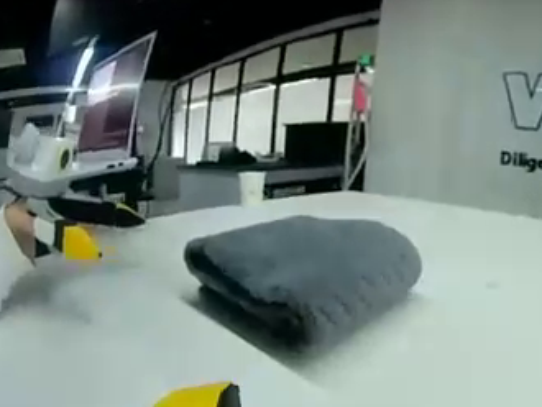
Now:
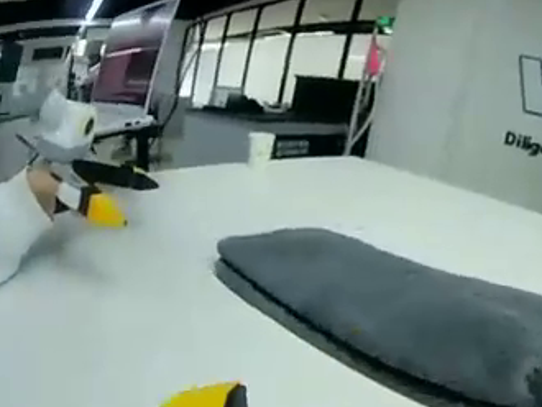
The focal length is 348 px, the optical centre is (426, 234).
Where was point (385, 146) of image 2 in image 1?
[381, 182]
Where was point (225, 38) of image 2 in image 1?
[212, 95]
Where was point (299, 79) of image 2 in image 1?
[289, 127]
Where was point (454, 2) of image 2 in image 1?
[430, 29]
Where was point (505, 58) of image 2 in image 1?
[489, 77]
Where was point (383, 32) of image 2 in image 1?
[365, 70]
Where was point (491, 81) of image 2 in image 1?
[479, 102]
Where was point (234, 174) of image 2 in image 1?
[224, 212]
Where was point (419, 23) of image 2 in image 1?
[399, 55]
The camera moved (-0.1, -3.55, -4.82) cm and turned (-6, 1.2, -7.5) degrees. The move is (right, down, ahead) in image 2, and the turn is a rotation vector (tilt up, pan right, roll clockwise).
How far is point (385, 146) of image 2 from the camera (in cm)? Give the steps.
In image 1: (381, 182)
Lens distortion: small
Without the rotation = (381, 182) rotated by (6, -1.2, 7.5) degrees = (382, 138)
Shift in y = 138 - 146 = -8 px, too small to triangulate
Depth ≈ 292.0 cm
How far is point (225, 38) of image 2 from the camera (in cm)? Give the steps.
In image 1: (212, 95)
Lens distortion: too large to triangulate
Depth ≈ 455.4 cm
